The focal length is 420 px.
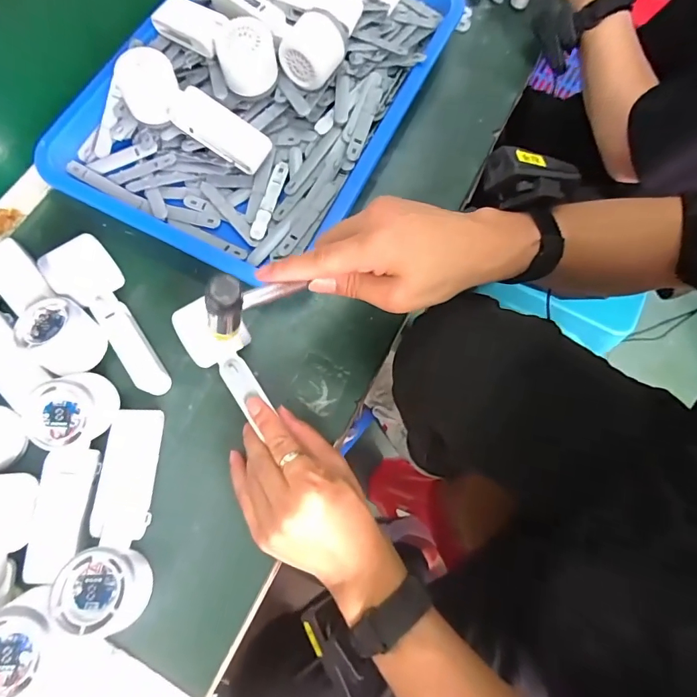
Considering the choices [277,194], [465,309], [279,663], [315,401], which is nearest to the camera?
[465,309]

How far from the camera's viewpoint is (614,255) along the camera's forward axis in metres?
0.372

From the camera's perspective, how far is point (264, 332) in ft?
1.351

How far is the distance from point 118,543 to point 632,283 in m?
0.493

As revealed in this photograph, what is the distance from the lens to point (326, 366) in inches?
16.06

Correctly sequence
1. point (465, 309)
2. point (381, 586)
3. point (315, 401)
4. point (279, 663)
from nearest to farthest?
point (381, 586) → point (465, 309) → point (315, 401) → point (279, 663)

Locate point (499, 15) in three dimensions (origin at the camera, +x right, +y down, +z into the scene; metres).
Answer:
(0.201, -0.452, 0.568)

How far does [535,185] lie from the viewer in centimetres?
31.7

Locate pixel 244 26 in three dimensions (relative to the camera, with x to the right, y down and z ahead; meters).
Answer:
(-0.106, -0.325, 0.399)

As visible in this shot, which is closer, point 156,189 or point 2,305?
point 2,305

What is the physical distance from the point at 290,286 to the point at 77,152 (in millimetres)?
338

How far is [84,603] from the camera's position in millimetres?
288

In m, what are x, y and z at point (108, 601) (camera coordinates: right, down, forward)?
(-0.173, 0.180, 0.291)

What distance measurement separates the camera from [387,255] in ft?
0.913

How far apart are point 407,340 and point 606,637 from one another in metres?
0.257

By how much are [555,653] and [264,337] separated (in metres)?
0.387

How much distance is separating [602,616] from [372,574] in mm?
173

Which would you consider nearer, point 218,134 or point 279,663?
point 218,134

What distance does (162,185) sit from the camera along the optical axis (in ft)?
1.414

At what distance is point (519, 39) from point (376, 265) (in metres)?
0.495

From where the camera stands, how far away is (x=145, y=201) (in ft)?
1.392

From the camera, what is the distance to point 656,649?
11.21 inches
